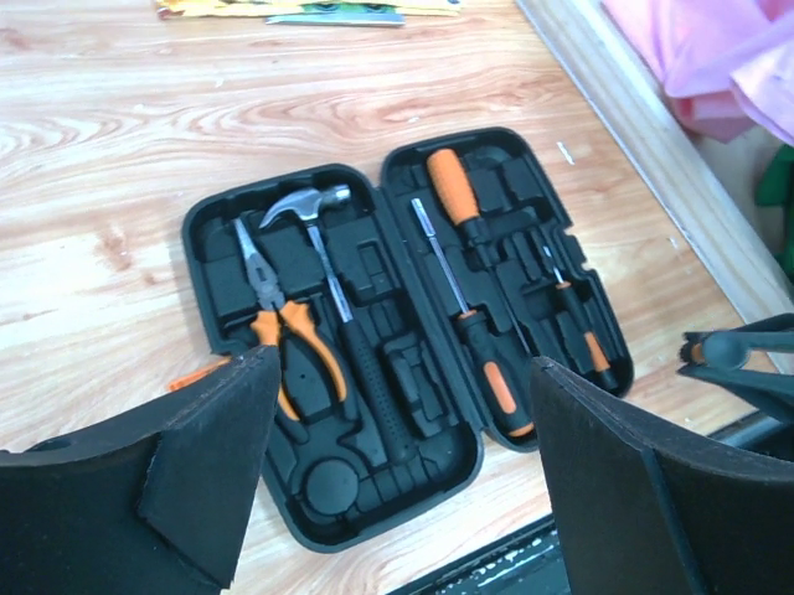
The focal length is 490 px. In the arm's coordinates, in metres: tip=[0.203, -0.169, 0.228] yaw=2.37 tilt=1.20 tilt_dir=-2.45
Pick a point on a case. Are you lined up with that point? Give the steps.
Case: pixel (338, 484)
Spot straight below the gripper: (325, 413)
Offset right in the picture ≈ 0.012 m
Offset up in the picture ≈ -0.045 m
Picture right, in the arm's axes = (cos(yaw), sin(yaw)) = (cos(2.37), sin(2.37)) = (-0.717, 0.697)
Picture up, in the arm's axes = (-sin(yaw), cos(yaw)) = (-0.697, -0.717)
Move = offset right * picture right + offset up * picture up = 0.012 * (-0.717, 0.697) + (-0.045) * (-0.697, -0.717) = (0.023, 0.041) m
New position = tip + move = (0.203, -0.169) + (0.023, 0.041) = (0.226, -0.128) m
Distance to move = sqrt(0.023^2 + 0.041^2) = 0.047 m
Lined up (within 0.02 m)? 0.047 >= 0.02, so no
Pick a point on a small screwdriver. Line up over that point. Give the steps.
Small screwdriver: pixel (575, 306)
Spot straight below the gripper: (325, 413)
Offset right in the picture ≈ 0.197 m
Offset up in the picture ≈ 0.096 m
Picture right, in the arm's axes = (cos(yaw), sin(yaw)) = (cos(2.37), sin(2.37)) = (-0.717, 0.697)
Picture up, in the arm's axes = (-sin(yaw), cos(yaw)) = (-0.697, -0.717)
Move = offset right * picture right + offset up * picture up = 0.197 * (-0.717, 0.697) + 0.096 * (-0.697, -0.717) = (-0.208, 0.068) m
New position = tip + move = (0.203, -0.169) + (-0.208, 0.068) = (-0.005, -0.101) m
Distance to move = sqrt((-0.208)^2 + 0.068^2) = 0.219 m
Lined up before the move (within 0.02 m)? 0.219 >= 0.02, so no
